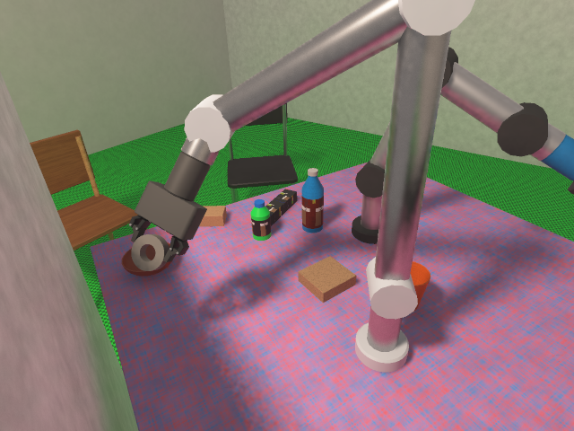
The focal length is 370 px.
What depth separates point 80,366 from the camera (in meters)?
0.583

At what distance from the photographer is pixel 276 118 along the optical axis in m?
2.484

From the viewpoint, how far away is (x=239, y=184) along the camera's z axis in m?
2.258

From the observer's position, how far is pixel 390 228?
1.896 ft

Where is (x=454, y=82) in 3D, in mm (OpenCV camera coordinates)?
(361, -287, 798)

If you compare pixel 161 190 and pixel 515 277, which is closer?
pixel 161 190

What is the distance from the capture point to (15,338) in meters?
0.328

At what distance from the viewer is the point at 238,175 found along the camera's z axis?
2361 millimetres

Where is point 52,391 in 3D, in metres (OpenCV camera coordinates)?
(-0.243, 0.183, 0.384)

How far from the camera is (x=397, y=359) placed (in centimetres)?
70.4

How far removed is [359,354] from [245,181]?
1.666 metres

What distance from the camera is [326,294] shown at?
876mm

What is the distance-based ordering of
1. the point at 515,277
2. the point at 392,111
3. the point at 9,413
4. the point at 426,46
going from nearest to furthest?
the point at 9,413 < the point at 426,46 < the point at 392,111 < the point at 515,277

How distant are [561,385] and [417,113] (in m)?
0.596

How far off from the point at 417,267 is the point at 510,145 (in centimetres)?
32.7

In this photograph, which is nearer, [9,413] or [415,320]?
[9,413]

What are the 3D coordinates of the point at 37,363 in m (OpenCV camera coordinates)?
(-0.247, 0.146, 0.366)

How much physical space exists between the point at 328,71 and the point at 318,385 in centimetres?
55.3

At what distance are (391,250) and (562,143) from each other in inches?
18.70

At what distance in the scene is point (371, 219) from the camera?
1064 mm

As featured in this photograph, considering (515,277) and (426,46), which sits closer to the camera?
(426,46)

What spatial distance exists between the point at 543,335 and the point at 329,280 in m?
0.465

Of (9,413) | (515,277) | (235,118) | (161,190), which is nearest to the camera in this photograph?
(9,413)
